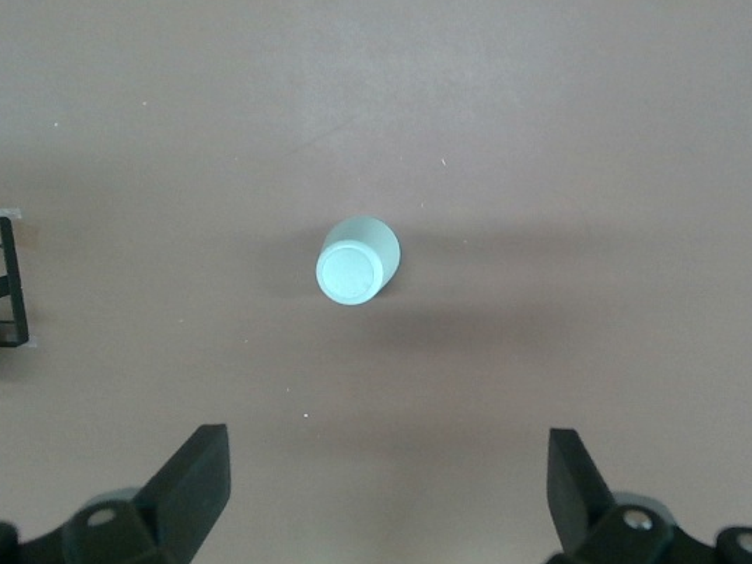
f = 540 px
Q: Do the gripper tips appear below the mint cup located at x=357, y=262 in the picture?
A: Yes.
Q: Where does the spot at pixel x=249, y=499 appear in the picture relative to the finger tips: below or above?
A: The spot at pixel x=249, y=499 appears below the finger tips in the picture.
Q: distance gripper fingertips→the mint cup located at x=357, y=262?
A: That's about 28.8 centimeters.
